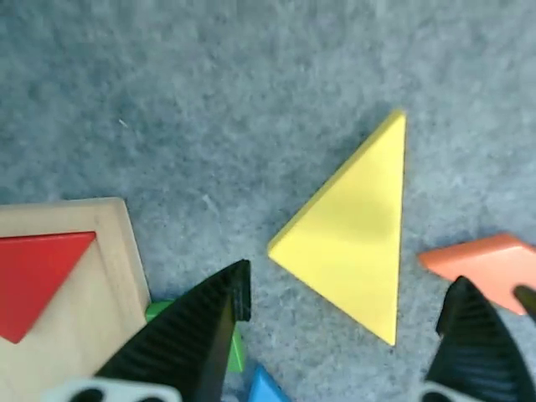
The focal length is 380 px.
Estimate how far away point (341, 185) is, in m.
0.133
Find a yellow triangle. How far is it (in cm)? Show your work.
Location: (356, 235)
Edge pixels: (288, 223), (401, 228)
Size in pixels = sqrt((401 - 288)^2 + (228 - 223)^2) = 113 px
Physical size: about 4.2 cm
Depth = focal length * physical size / size in pixels = 380 * 4.2 / 113 = 14.1 cm
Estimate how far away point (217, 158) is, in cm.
14.0
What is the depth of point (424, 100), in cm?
13.0
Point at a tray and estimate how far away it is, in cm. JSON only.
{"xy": [126, 243], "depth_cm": 14.6}
